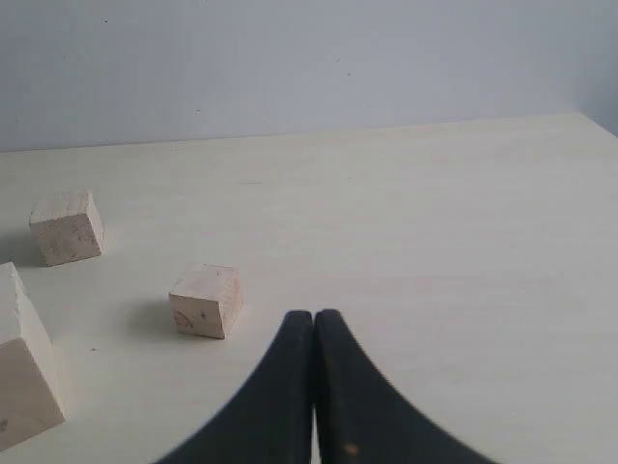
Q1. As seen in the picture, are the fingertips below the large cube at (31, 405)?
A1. No.

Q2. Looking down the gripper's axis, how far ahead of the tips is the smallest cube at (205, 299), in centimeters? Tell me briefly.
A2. Looks like 20.1 cm.

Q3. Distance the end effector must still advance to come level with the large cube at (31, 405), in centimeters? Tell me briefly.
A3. The large cube at (31, 405): 13.5 cm.

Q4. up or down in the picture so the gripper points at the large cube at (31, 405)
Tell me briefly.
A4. Nudge it down.

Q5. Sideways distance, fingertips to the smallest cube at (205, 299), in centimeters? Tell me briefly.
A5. Maybe 7.3 cm to the left.

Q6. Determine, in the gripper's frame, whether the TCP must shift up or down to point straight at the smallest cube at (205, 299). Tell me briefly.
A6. You'd move down.

